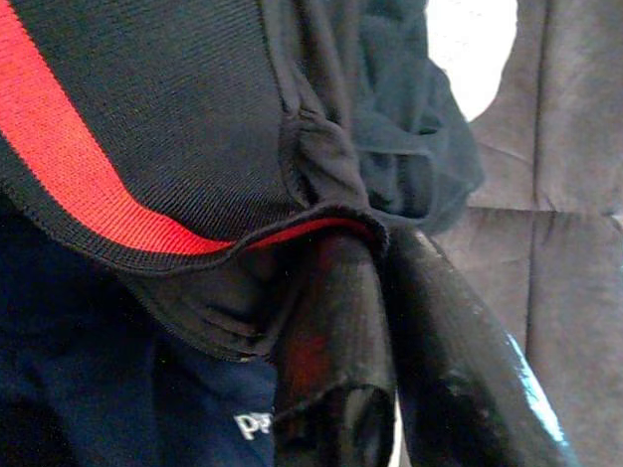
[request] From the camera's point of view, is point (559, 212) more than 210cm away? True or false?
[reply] False
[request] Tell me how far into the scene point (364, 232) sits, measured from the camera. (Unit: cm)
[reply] About 8.0cm
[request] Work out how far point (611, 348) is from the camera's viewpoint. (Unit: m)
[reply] About 0.817m
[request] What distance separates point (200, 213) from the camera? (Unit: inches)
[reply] About 3.7in
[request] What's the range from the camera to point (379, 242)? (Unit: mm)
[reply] About 78mm
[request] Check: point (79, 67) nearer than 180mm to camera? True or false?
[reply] True
